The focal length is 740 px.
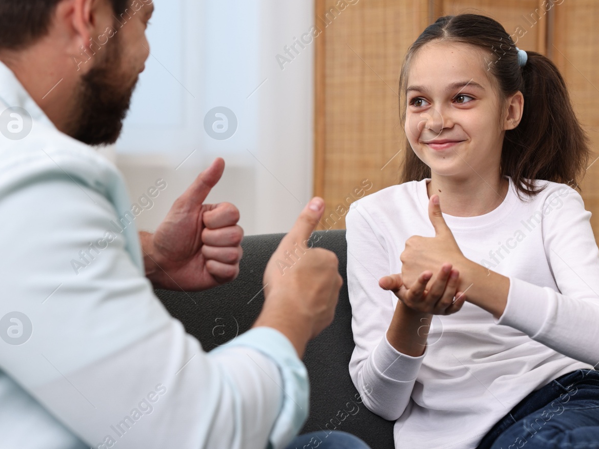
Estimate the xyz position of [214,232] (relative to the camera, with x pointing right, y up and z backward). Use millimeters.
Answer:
(-116, -11, -1016)

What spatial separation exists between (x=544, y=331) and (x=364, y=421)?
1.15 feet

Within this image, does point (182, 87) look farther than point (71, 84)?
Yes

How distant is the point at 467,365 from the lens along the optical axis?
47.8 inches

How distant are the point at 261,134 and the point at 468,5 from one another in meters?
0.85

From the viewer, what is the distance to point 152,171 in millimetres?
2475

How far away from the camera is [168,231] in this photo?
1027 mm

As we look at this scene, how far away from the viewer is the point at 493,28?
1.41m

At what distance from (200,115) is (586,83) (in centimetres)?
138

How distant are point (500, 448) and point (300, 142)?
185 cm

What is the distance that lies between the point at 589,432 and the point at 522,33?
189cm

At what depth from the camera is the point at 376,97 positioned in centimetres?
263

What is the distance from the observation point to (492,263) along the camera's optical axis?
130cm

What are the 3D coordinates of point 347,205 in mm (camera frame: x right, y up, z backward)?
(175, 70, -2703)

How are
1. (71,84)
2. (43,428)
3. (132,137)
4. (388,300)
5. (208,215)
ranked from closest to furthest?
(43,428), (71,84), (208,215), (388,300), (132,137)

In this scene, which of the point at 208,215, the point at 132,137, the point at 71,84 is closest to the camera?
the point at 71,84

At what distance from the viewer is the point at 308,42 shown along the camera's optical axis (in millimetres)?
2736

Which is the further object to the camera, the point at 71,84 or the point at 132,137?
the point at 132,137

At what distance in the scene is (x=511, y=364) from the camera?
120 cm

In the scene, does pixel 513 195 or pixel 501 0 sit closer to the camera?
pixel 513 195

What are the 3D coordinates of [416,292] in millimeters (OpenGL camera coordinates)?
(163, -95, -1037)

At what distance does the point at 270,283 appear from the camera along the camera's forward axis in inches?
29.7

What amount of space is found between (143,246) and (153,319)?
49cm
